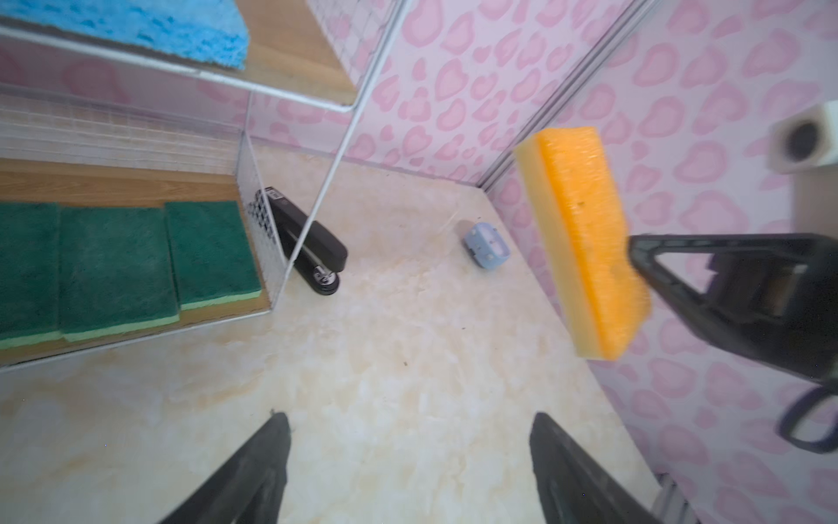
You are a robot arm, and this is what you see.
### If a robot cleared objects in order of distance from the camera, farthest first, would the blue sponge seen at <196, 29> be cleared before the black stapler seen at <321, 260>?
no

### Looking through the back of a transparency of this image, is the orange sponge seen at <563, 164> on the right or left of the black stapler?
left

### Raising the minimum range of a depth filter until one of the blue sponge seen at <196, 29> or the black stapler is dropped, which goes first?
the blue sponge

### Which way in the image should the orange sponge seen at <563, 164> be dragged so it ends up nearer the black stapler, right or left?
left

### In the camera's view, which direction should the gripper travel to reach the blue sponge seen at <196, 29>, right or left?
left

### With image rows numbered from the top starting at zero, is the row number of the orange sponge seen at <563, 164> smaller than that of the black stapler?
yes

